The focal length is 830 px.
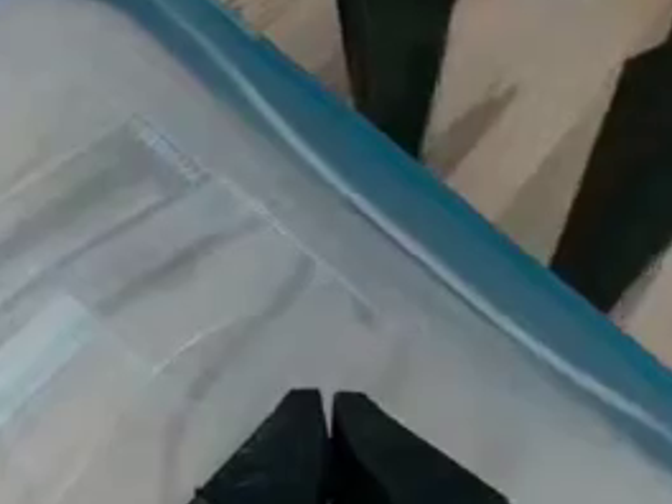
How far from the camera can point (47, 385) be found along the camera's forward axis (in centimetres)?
16.9

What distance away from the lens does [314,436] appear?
0.295ft

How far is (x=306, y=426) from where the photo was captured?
0.092 meters

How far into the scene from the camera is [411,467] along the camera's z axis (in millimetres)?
81

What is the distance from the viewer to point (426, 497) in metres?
0.075
